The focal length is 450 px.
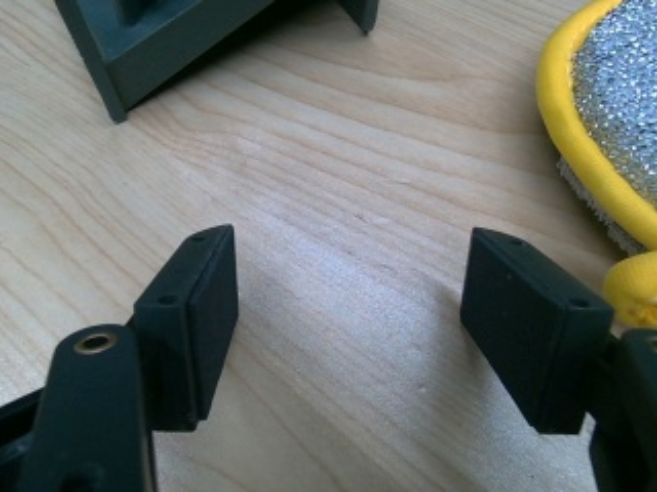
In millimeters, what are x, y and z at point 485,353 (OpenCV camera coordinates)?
(32, 22, 91)

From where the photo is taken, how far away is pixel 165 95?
0.471 ft

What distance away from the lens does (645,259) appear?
0.294 feet

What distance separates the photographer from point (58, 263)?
11.4 cm

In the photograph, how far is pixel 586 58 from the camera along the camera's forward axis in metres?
0.120

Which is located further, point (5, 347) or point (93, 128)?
point (93, 128)

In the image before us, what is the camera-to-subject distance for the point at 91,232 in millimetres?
118

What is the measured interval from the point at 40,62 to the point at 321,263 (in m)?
0.126

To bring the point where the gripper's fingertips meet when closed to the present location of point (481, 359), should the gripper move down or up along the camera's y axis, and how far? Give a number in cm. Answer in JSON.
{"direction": "down", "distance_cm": 2.0}

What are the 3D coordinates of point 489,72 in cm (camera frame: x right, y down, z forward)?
(5.4, -5.8, 15.1)

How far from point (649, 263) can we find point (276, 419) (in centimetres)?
8.2

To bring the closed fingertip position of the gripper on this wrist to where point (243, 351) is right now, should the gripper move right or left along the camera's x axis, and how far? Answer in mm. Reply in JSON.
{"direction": "left", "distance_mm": 25}

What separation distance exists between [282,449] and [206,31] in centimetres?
11.8

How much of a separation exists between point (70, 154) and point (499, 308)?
4.96 inches

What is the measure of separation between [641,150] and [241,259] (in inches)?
3.90

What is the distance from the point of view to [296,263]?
0.114m

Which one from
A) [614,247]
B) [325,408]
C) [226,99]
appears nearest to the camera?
[325,408]

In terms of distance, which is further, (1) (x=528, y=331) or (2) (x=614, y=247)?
(2) (x=614, y=247)

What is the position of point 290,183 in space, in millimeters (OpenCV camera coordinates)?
(-11, -18, 126)

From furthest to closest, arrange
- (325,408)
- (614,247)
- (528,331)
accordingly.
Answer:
(614,247)
(325,408)
(528,331)

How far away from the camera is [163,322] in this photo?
0.064 meters

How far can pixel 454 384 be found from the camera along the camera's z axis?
100 millimetres

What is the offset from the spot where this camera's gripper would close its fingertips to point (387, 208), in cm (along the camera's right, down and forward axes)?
(1.0, -1.7, 1.0)

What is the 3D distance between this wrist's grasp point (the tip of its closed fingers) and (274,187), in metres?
0.034

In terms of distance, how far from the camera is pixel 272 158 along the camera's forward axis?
131 millimetres

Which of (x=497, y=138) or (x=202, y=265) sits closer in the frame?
(x=202, y=265)

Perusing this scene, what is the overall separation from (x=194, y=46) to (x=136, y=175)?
4.4cm
